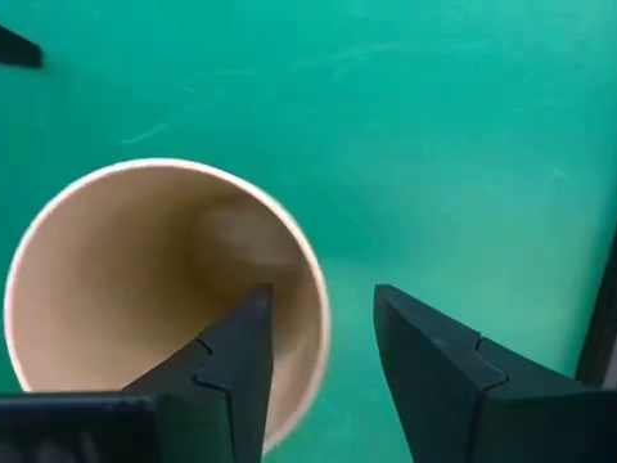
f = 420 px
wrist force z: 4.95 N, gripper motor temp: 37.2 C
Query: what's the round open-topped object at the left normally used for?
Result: Holding drinks
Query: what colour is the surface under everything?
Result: Green, slightly teal
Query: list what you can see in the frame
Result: A pale cup, two dark gripper fingers, a green surface, and dark objects at the left and right edges.
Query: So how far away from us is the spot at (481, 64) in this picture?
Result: 221 mm.
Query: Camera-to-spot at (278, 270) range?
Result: 219 mm.
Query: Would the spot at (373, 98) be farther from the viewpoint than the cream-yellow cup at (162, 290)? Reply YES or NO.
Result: YES.
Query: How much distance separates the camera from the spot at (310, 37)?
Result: 219 mm.
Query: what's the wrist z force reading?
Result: The wrist z force reads 4.95 N.
